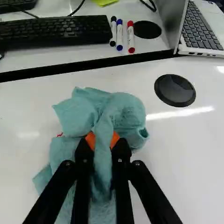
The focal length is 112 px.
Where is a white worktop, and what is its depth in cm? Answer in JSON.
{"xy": [191, 177], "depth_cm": 18.3}
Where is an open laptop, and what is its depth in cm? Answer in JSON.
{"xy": [202, 30], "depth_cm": 31.4}
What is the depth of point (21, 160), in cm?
19.6
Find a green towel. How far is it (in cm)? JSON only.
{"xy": [123, 109], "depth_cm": 14.7}
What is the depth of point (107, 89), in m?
0.255
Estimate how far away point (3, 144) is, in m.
0.207
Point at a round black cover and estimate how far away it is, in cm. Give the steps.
Location: (174, 90)
Edge pixels: (155, 90), (195, 90)
Span in pixels = 195 − 155 = 40 px
True span ≈ 8.9 cm
Depth = focal length × true span / span in pixels = 112 × 8.9 / 40 = 24.9 cm
